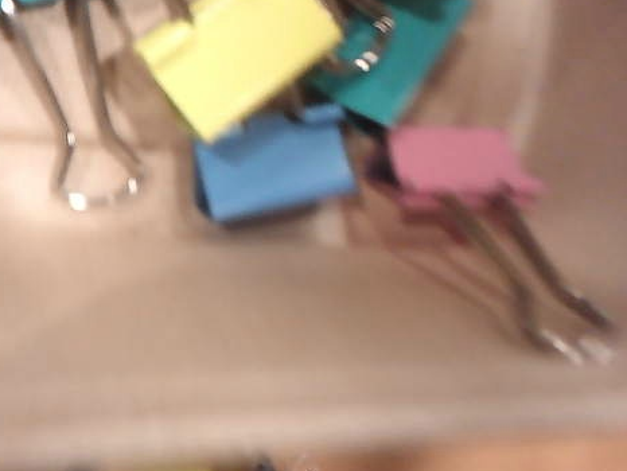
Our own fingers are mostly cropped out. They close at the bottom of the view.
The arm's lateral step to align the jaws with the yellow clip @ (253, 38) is 1.2 cm to the right.
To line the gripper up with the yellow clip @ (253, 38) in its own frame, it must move 5.9 cm up.
